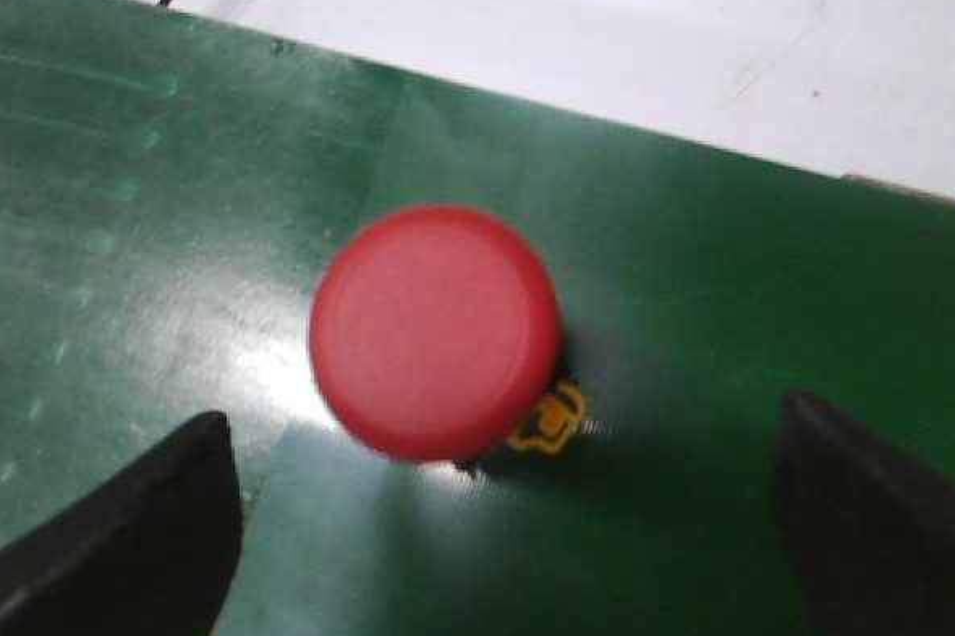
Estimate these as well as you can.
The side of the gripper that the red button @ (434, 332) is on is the left.
